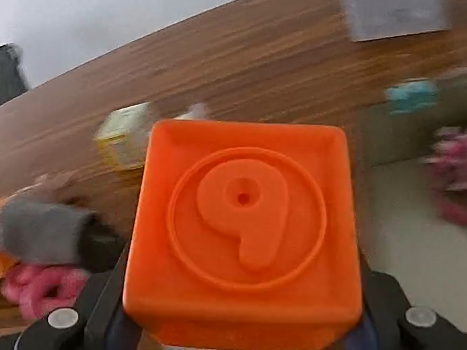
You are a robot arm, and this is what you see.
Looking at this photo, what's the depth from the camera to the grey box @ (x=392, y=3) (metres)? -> 0.397 m
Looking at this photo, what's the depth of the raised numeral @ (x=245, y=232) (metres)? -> 0.085 m
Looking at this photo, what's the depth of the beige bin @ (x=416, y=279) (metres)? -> 0.201 m
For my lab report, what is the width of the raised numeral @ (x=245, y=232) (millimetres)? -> 22 mm
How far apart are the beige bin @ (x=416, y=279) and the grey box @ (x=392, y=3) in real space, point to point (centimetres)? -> 29.8 cm
